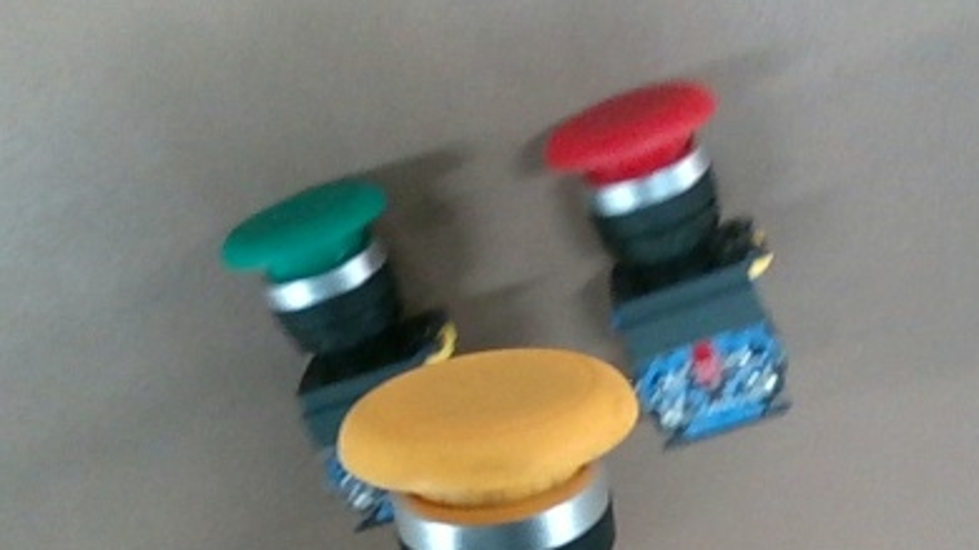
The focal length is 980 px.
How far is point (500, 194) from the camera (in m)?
0.237
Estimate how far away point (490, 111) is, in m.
0.227
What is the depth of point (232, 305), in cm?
24.7
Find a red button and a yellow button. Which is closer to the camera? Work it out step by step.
Red button: pixel (628, 131), depth: about 20.3 cm
Yellow button: pixel (495, 435), depth: about 12.2 cm
Compare the depths: 12.2 < 20.3
Closer: yellow button
